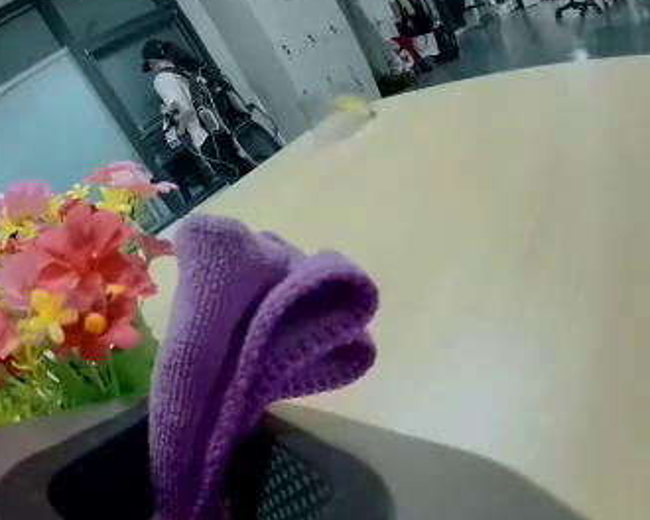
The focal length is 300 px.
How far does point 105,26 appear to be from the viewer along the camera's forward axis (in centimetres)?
161.8

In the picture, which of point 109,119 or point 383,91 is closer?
point 109,119

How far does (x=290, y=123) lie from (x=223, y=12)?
98.8 centimetres

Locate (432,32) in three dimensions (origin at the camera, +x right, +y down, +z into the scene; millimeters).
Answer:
(1426, -2499, 3108)

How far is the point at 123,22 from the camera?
67.14 inches

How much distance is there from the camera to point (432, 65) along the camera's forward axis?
3.22 meters

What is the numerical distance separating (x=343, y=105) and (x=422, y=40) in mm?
3449

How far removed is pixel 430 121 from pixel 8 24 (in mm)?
3046

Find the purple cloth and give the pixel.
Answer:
(247, 331)

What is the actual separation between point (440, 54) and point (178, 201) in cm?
335.2

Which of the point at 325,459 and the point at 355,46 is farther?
the point at 355,46

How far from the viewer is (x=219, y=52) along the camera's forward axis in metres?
2.07

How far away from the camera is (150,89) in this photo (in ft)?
6.38

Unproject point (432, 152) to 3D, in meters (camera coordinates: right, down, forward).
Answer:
(0.158, -0.147, 0.433)

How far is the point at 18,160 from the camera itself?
1335 mm

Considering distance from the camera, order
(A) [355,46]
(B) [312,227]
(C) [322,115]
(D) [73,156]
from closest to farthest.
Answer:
(B) [312,227] → (C) [322,115] → (D) [73,156] → (A) [355,46]

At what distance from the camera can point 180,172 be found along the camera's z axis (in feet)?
7.30

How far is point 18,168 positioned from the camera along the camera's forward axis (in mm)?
1346
